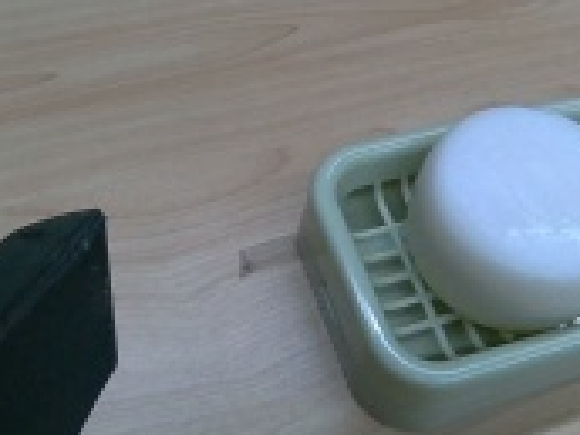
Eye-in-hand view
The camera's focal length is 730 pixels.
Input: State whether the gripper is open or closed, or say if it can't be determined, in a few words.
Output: Can't be determined; only one finger visible
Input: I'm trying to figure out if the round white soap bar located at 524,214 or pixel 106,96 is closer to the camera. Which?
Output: the round white soap bar located at 524,214
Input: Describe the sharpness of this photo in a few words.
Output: Soft and slightly blurry
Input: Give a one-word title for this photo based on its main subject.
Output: Soap
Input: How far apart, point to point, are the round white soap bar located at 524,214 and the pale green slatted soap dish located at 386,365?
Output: 5.6 cm
